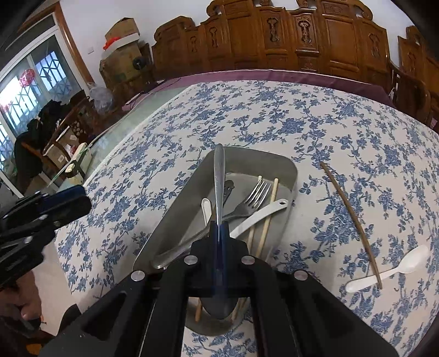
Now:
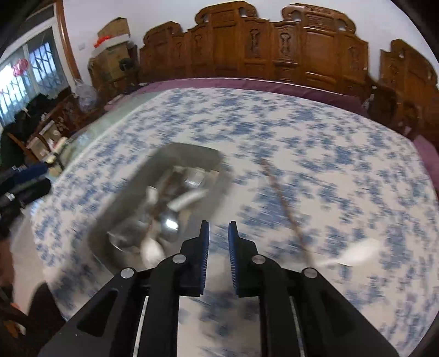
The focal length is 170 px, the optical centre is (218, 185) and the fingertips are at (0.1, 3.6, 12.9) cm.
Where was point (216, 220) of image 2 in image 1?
[289, 237]
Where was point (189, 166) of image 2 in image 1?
[245, 172]
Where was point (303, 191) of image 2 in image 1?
[364, 198]
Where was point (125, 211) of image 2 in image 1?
[176, 231]
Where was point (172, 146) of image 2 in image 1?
[225, 150]
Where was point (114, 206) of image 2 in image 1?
[162, 226]
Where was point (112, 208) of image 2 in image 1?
[160, 228]
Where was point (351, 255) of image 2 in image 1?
[406, 262]
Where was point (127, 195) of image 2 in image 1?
[176, 211]
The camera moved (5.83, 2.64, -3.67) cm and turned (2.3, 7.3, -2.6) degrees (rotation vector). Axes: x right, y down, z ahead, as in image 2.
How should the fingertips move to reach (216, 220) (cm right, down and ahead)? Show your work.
Match in image 1: (289, 237)
Lens distortion: too large to triangulate
Estimated depth ≈ 22.7 cm
Right of the camera = (x − centre x) × depth / focal length = (216 − 218) × 22.7 / 170 = -0.3 cm
Down from the camera = (y − centre y) × depth / focal length = (220 − 185) × 22.7 / 170 = 4.7 cm
Offset = (right, down, depth) − fingertips = (-0.3, 4.7, 22.7) − (0.1, 3.6, 12.9) = (-0.4, 1.1, 9.8) cm
Would the fingertips close on that exact spot? no
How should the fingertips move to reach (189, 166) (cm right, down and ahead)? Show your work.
Match in image 1: (245, 172)
Lens distortion: small
Without the rotation = (245, 172) rotated by (-2.3, -7.3, 2.6) degrees = (223, 180)
Shift in x = 223 − 189 = 34 px
Pixels from centre = 223 − 218 = 5 px
Depth = (focal length × move right − pixels from centre × move ahead) / shift = (170 × 5.83 − 5 × (-3.67)) / 34 = (991.1 − (-18.35)) / 34 = 1009.45 / 34 = 29.7 cm
Right of the camera ≈ -5.1 cm
Down from the camera ≈ -3.5 cm
Offset = (right, down, depth) − fingertips = (-5.1, -3.5, 29.7) − (0.1, 3.6, 12.9) = (-5.2, -7.1, 16.8) cm
Would the fingertips close on that exact spot? no
